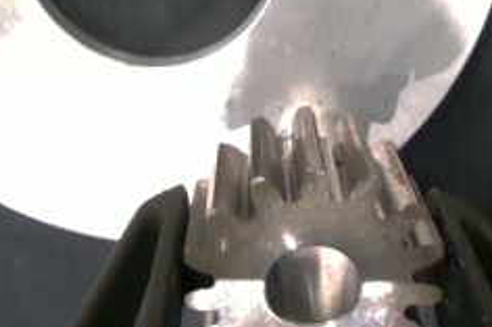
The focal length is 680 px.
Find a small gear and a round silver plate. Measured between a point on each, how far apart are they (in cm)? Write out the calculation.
Small gear: at (315, 242), depth ≈ 10.3 cm
Round silver plate: at (74, 126), depth ≈ 15.0 cm
Gap in the image plane ≈ 5.5 cm
Depth gap = 15.0 − 10.3 = 4.7 cm
Distance = √(gap in the image plane² + depth gap²) = √(5.5² + 4.7²) = 7.2 cm
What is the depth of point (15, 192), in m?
0.159
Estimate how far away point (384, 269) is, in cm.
10.6
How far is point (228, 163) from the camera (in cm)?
11.4
